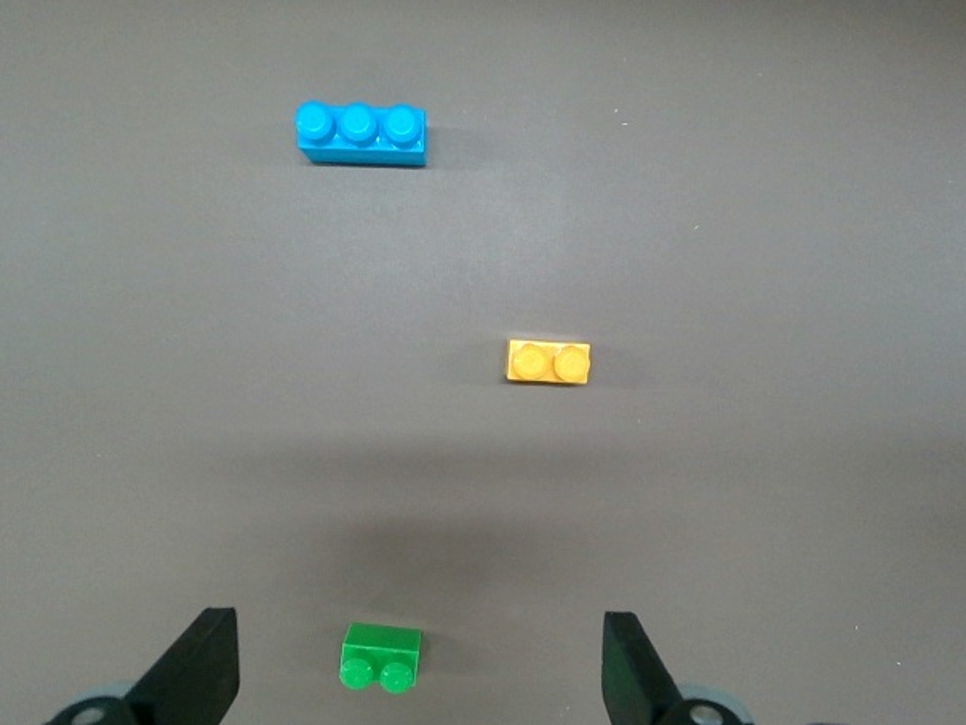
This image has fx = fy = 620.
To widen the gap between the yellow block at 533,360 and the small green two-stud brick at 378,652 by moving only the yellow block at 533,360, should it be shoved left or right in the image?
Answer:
right
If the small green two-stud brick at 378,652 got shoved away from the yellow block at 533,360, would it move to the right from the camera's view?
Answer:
no
